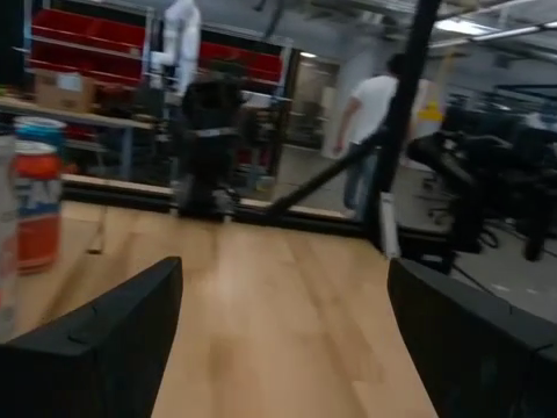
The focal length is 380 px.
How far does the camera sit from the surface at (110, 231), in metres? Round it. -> 0.60 m.
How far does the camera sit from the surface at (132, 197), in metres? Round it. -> 0.74 m.
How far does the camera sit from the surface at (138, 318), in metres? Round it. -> 0.07 m.
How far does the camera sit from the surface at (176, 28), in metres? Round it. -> 2.45 m.
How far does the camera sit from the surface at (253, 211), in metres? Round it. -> 0.78 m.
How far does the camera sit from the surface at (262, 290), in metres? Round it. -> 0.52 m.
